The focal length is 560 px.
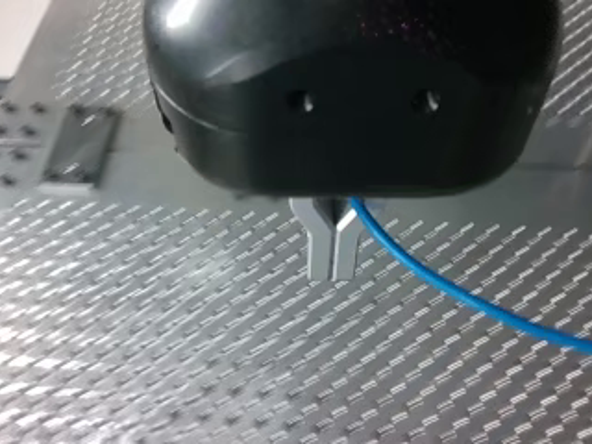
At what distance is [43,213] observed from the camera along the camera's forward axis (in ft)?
1.592

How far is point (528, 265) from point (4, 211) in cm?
43.7

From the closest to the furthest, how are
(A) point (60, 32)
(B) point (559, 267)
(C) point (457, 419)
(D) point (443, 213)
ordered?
(C) point (457, 419) < (B) point (559, 267) < (D) point (443, 213) < (A) point (60, 32)

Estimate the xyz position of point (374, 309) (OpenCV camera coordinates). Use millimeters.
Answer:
(59, 66, 421)

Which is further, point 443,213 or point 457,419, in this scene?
point 443,213

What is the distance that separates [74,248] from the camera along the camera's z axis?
1.521ft

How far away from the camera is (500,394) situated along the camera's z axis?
1.252 feet

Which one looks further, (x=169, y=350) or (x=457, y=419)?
(x=169, y=350)

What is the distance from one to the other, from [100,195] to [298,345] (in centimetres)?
22.4

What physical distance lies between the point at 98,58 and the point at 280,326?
364 millimetres

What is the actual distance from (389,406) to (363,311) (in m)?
0.072

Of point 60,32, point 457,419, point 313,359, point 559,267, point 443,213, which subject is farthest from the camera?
point 60,32

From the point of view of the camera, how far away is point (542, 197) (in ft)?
1.552

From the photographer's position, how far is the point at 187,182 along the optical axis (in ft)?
1.634

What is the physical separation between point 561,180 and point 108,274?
0.385 meters

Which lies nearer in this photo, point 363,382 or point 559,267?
point 363,382

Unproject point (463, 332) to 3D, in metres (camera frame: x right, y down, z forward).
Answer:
(0.122, 0.080, 0.408)

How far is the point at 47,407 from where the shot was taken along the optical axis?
39.0 centimetres

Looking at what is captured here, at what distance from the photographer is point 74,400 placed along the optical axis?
0.392m

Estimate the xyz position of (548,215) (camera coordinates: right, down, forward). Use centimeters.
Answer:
(20.6, -0.5, 46.2)

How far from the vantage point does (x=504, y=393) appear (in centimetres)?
38.3

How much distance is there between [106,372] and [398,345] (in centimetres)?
21.2

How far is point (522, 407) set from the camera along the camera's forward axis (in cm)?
37.6
